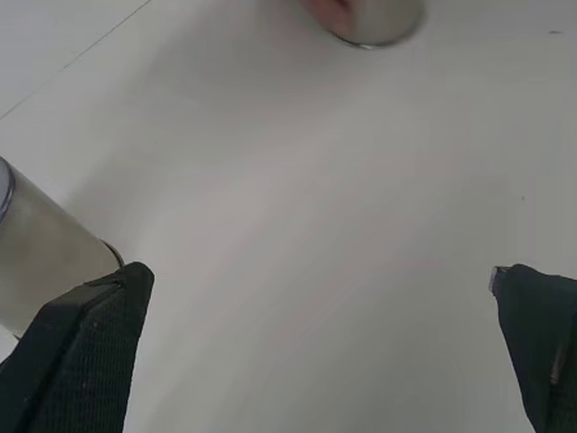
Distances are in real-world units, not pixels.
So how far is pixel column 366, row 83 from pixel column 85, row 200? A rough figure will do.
About 16 centimeters.
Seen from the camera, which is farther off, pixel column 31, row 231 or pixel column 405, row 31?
Farther: pixel column 405, row 31
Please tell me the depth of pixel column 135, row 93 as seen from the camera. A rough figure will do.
31 centimeters from the camera.
